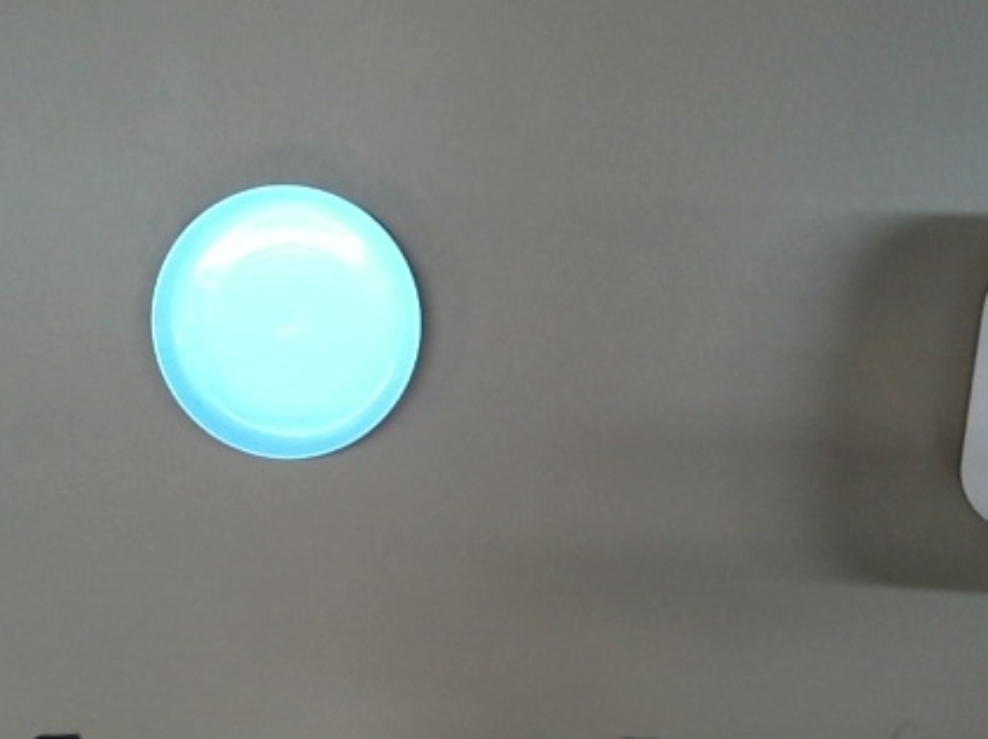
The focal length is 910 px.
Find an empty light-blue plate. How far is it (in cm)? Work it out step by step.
Pixel: (289, 323)
Endpoints: (286, 185), (286, 459)
Size in the image = 459 - 185 = 274 px
True size ≈ 18.5 cm
Distance from the camera = focal length × true size / size in the image = 910 × 18.5 / 274 = 61.4 cm
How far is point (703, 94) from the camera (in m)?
0.595
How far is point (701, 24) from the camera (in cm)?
58.8
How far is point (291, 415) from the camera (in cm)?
63.8
